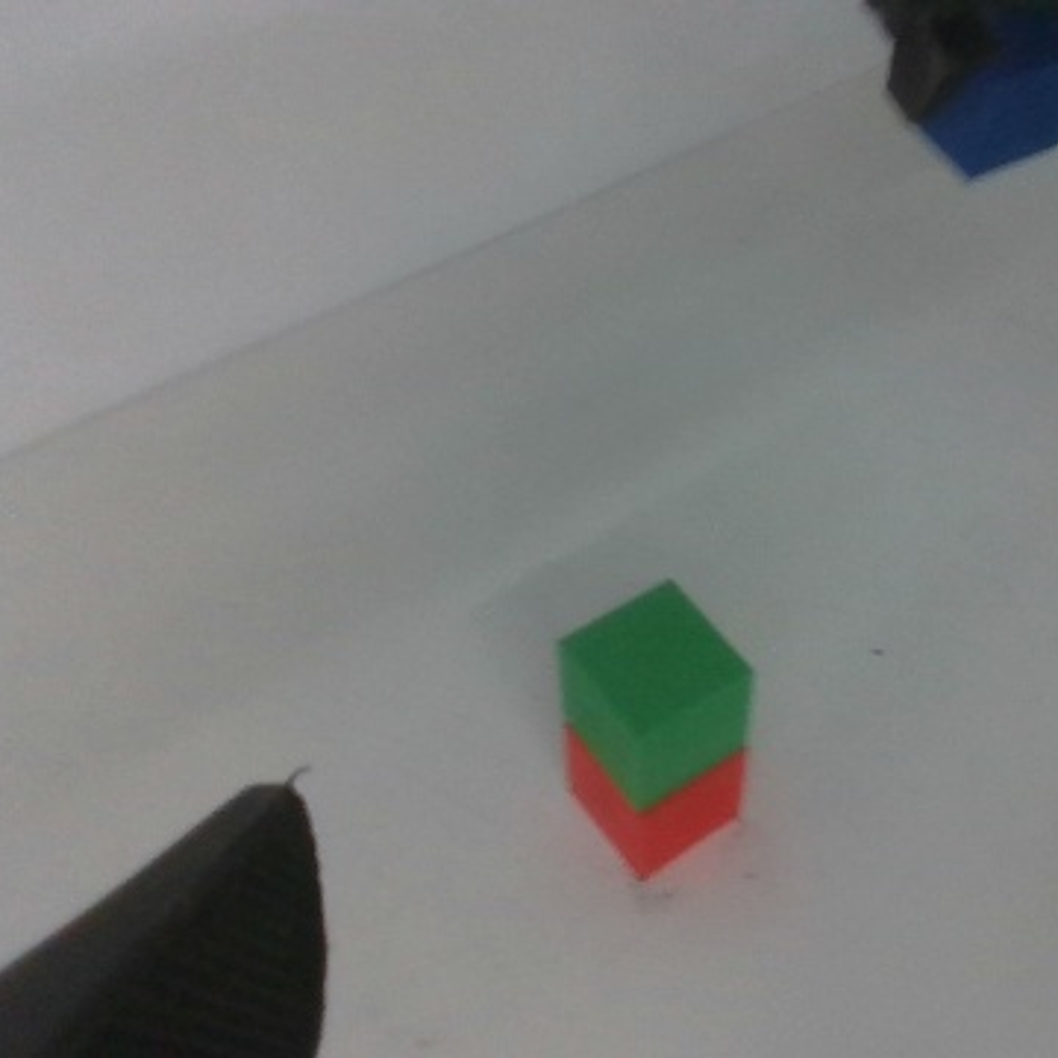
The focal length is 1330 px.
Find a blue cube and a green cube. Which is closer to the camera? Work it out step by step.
Blue cube: pixel (997, 136), depth ≈ 51.3 cm
Green cube: pixel (653, 674), depth ≈ 45.4 cm
Depths: 45.4 < 51.3
Closer: green cube
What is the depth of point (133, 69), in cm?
58.8
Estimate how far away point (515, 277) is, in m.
0.767
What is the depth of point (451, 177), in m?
0.740
